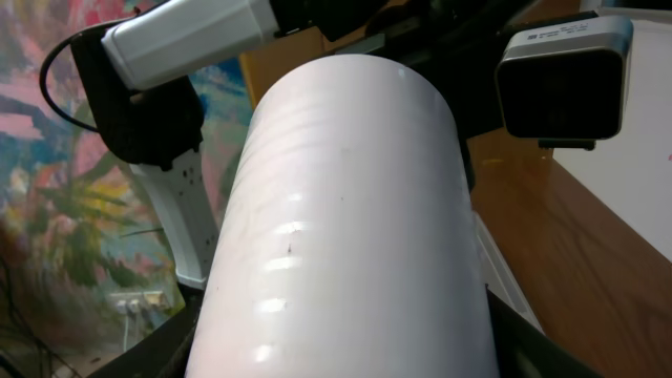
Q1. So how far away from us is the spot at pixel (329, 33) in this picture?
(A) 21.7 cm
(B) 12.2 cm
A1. A

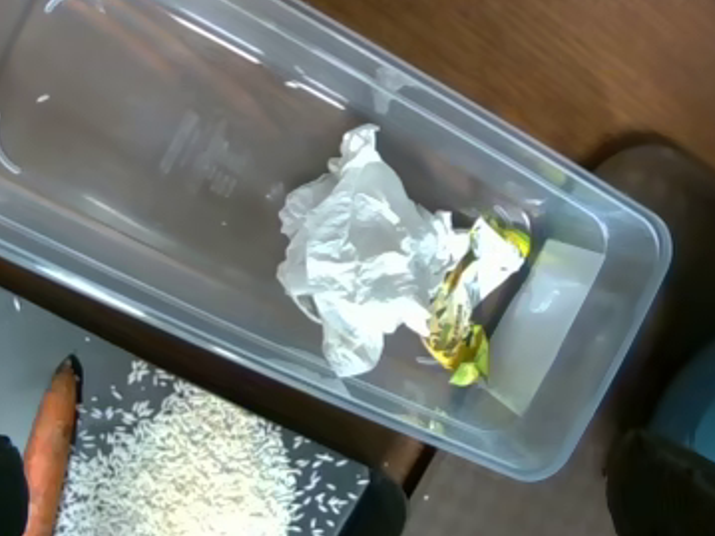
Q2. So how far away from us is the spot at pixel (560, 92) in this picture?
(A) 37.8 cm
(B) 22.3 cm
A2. A

